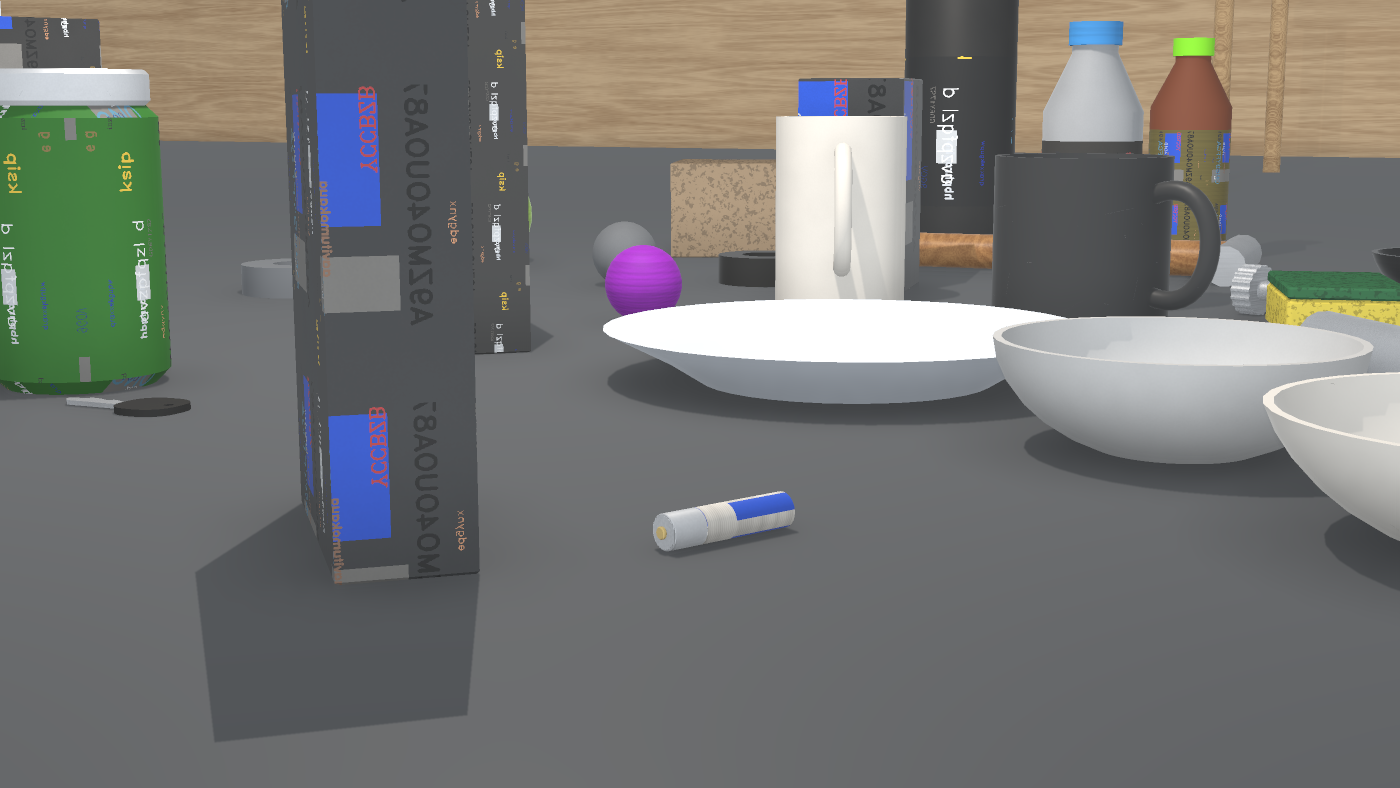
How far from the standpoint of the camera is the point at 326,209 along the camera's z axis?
1.399 feet

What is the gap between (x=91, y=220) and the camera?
719 mm

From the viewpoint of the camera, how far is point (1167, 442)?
0.57m

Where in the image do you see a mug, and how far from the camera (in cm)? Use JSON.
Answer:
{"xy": [840, 207], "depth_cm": 97.3}

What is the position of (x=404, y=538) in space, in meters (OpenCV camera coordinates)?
(-0.076, 0.037, 0.445)

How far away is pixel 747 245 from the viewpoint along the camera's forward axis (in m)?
1.36

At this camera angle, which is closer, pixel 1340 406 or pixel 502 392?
pixel 1340 406

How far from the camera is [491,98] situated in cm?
82.7

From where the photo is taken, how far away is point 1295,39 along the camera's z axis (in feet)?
12.28

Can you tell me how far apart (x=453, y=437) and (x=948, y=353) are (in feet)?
1.33

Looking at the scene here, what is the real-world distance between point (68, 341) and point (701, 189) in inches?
27.64

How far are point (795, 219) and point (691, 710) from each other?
2.276 feet

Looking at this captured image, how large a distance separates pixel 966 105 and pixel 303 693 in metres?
1.06

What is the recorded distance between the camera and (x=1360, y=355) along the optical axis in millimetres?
569

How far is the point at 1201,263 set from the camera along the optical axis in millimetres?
853

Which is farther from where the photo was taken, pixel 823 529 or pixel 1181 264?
pixel 1181 264

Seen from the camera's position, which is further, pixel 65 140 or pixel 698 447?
pixel 65 140

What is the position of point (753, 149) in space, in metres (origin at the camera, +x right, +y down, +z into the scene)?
(0.135, -0.618, 4.390)
